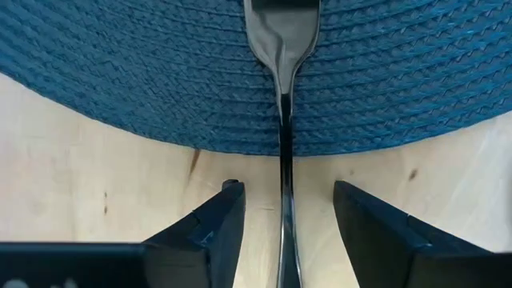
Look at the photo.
wrist cam up-down from the tool axis to the dark shiny spoon ... 2.6 inches up
